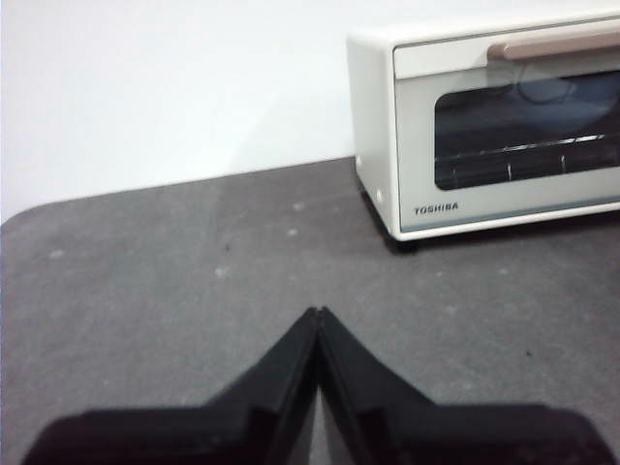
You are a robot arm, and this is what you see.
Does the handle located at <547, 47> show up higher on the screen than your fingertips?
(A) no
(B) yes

B

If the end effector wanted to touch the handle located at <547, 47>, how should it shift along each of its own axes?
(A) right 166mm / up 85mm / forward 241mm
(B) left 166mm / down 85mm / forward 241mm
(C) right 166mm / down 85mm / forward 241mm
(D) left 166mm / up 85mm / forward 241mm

A

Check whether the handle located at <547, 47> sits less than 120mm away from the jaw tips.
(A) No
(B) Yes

A

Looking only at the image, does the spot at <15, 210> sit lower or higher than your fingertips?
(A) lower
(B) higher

B

